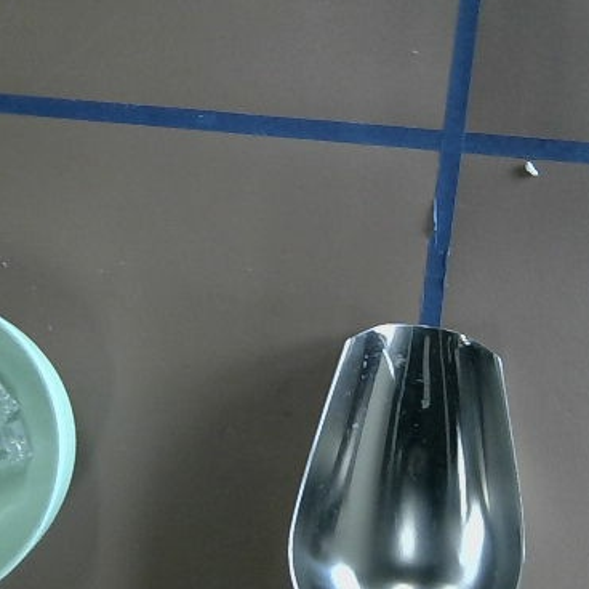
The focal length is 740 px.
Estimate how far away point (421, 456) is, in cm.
32.1
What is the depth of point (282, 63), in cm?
36.4
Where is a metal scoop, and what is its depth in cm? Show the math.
Position in the image: (407, 519)
Edges: (290, 533), (522, 533)
Apparent span = 522 − 290 = 232 px
Actual span ≈ 10.1 cm
Depth = focal length × actual span / apparent span = 740 × 10.1 / 232 = 32.2 cm
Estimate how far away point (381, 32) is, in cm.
36.1
